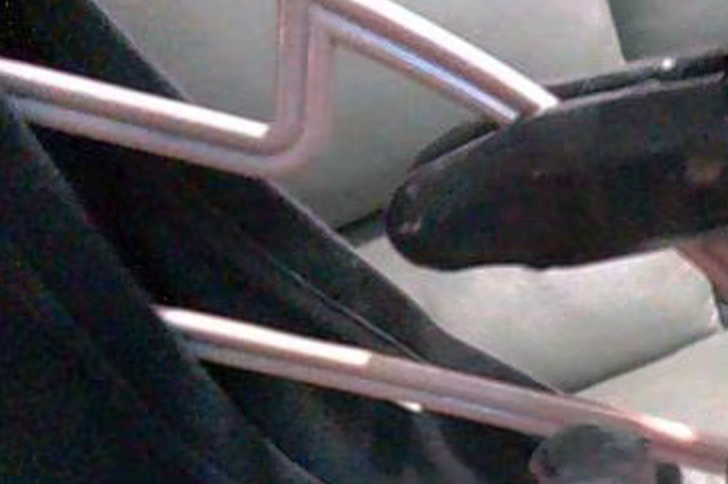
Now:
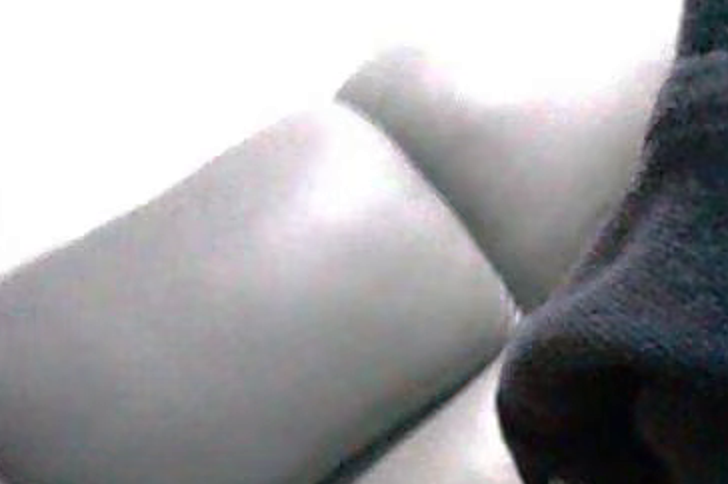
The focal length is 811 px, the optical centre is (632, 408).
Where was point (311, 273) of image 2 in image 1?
out of view
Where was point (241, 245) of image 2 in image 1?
out of view
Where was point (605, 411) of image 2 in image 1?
moved
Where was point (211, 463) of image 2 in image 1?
hidden
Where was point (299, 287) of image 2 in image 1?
out of view
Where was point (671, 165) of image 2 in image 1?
moved
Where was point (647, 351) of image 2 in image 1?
moved
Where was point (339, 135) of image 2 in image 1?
out of view
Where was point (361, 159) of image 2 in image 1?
out of view
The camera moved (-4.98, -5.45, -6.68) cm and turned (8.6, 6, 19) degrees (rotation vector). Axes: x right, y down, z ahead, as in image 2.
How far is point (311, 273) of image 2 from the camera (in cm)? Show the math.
Same point in image 1: out of view, so can't triangulate
Depth ≈ 87.8 cm
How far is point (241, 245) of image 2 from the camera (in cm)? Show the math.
Same point in image 1: out of view, so can't triangulate
Depth ≈ 86.1 cm
